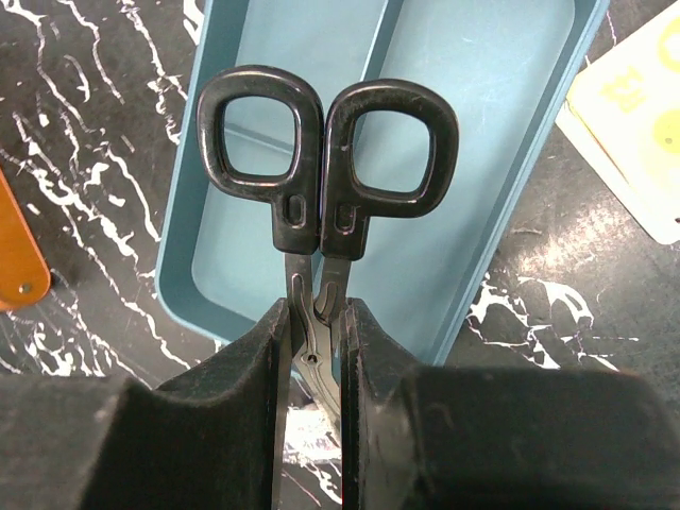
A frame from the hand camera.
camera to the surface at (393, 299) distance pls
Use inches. 8.6
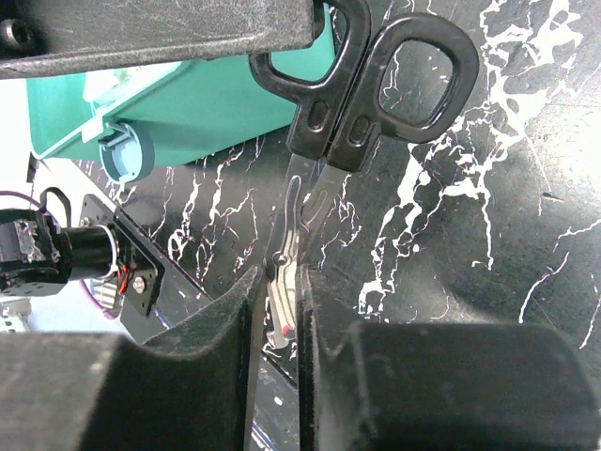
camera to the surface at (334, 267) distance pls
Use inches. 10.5
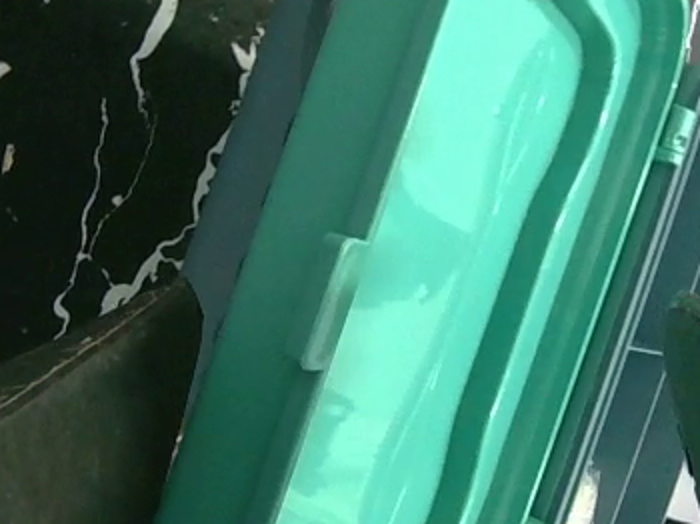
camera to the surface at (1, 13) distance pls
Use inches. 8.1
